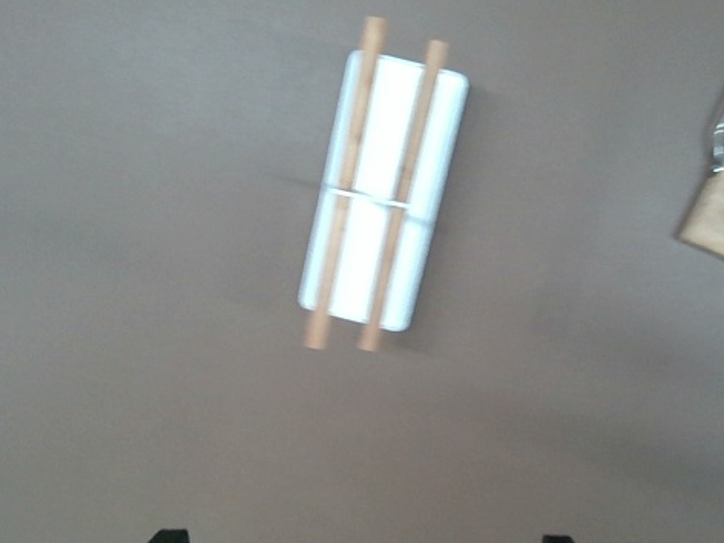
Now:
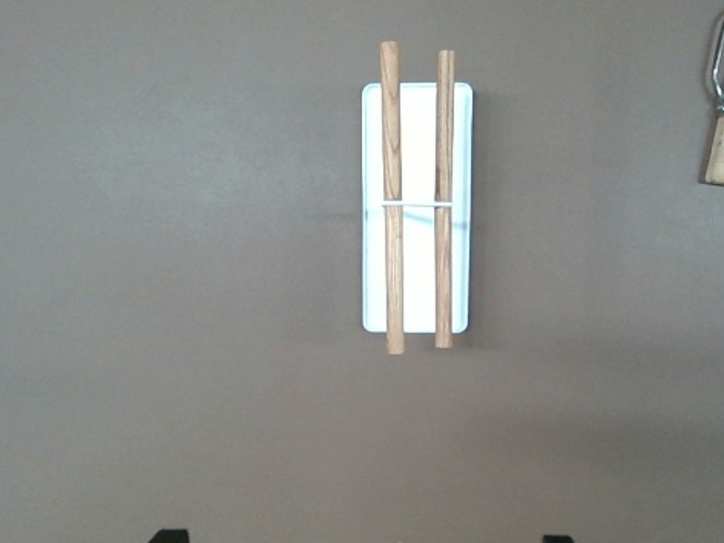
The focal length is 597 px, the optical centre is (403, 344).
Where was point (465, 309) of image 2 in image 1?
[409, 308]
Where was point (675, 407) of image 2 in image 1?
[592, 453]
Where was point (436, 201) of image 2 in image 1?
[391, 200]
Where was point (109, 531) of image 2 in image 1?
[3, 444]
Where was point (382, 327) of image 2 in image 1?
[313, 311]
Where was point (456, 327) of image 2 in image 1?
[393, 326]
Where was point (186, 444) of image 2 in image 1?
[97, 376]
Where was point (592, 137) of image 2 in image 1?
[578, 164]
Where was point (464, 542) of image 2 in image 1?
[356, 533]
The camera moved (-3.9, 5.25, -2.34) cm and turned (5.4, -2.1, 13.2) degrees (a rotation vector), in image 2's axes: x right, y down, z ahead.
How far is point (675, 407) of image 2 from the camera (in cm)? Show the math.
In image 1: (592, 453)
Lens distortion: small
With the camera's turn undone = (592, 453) rotated by (-5.4, 2.1, -13.2) degrees = (647, 463)
Disparity in y = 463 − 407 = 56 px
Pixels from centre = 463 − 344 = 119 px
Depth = (focal length × move down − pixels from centre × move ahead) ÷ disparity = (597 × 5.25 − 119 × (-2.34)) ÷ 56 = (3134.25 − (-278.46)) ÷ 56 = 3412.71 ÷ 56 = 60.9 cm
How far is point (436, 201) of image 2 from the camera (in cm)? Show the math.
In image 1: (391, 200)
Lens distortion: small
With the camera's turn undone = (391, 200) rotated by (-5.4, 2.1, -13.2) degrees = (387, 262)
Disparity in y = 262 − 201 = 61 px
Pixels from centre = 262 − 344 = -82 px
Depth = (focal length × move down − pixels from centre × move ahead) ÷ disparity = (597 × 5.25 − (-82) × (-2.34)) ÷ 61 = (3134.25 − 191.88) ÷ 61 = 2942.37 ÷ 61 = 48.2 cm
